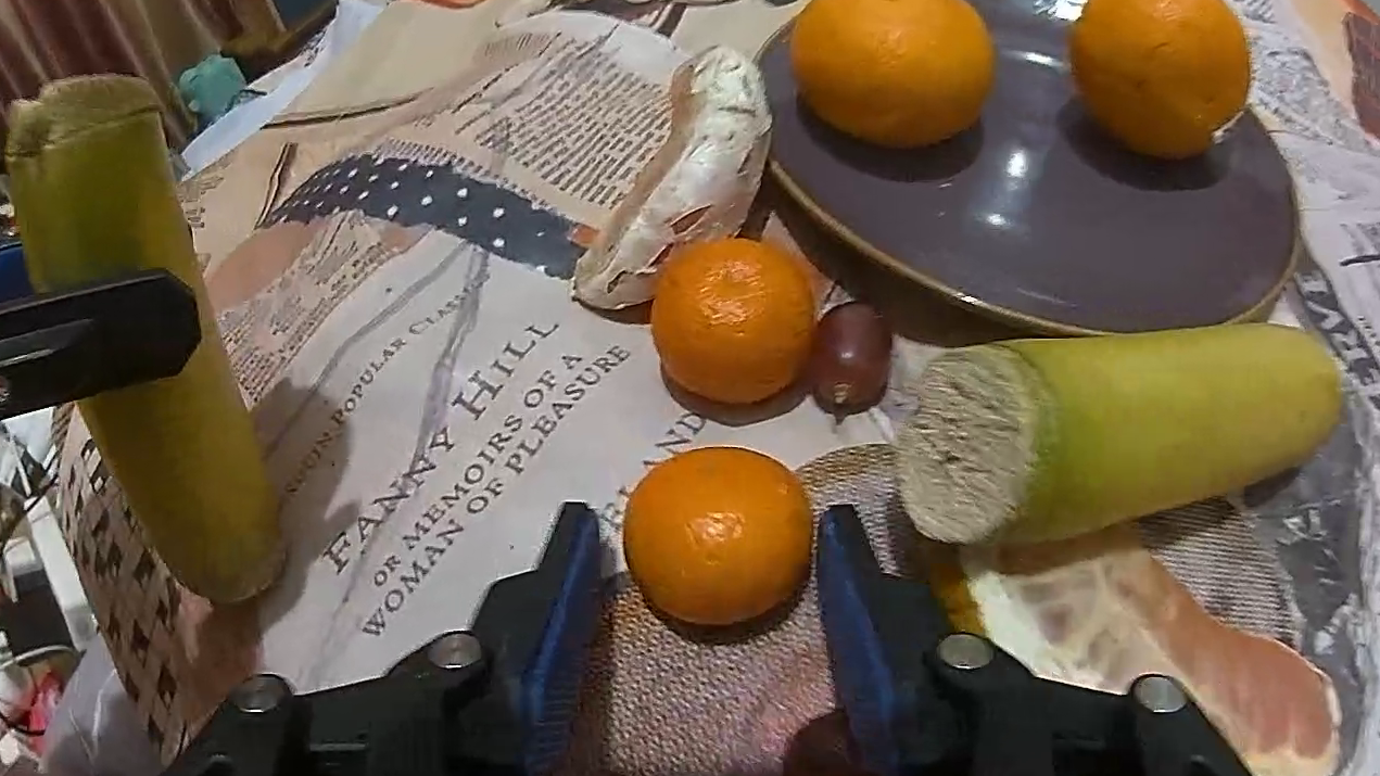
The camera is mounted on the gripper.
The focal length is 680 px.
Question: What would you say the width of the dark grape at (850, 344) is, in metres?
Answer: Just about 0.018 metres.

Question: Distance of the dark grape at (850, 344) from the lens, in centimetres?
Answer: About 14.6 centimetres from the camera.

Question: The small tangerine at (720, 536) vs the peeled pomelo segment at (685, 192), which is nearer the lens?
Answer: Pretty sure it's the small tangerine.

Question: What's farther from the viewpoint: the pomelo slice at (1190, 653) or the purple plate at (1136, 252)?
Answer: The farther one is the purple plate.

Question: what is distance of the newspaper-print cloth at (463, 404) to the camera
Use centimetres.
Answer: About 15.5 centimetres from the camera.

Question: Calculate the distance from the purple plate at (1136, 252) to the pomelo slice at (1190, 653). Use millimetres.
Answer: Around 121 millimetres, point to point.

